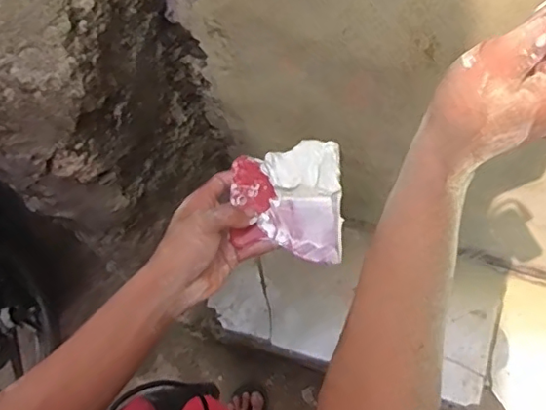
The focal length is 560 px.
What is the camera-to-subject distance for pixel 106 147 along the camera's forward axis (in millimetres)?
618

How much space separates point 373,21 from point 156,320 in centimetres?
36.0

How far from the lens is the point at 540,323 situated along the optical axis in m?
1.19

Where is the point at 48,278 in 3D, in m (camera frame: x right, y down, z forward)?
(-0.638, 0.209, 1.604)

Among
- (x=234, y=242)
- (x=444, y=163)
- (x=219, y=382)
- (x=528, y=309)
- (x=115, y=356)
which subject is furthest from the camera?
(x=219, y=382)

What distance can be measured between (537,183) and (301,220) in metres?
0.41

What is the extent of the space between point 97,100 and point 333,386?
1.142 feet

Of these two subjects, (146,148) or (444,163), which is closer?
(444,163)

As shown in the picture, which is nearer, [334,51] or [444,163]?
[444,163]

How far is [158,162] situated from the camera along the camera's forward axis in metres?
0.80

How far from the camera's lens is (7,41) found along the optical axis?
48.5 cm

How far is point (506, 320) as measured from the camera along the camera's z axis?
3.902ft

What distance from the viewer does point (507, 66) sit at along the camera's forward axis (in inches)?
12.70

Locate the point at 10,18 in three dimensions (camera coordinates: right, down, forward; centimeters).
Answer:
(-22.3, -15.9, 48.1)

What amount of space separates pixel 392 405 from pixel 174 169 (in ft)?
1.87

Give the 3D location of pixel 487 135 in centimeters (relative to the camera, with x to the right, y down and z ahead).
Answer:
(13.2, -4.3, 34.2)

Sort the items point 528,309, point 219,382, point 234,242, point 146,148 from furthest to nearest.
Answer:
point 219,382
point 528,309
point 146,148
point 234,242

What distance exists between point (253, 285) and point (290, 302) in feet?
0.29

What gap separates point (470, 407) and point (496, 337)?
0.16 m

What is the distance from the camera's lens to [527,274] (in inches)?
46.21

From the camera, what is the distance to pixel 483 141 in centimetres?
34.5

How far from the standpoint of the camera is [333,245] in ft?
1.83

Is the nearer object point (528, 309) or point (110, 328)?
point (110, 328)
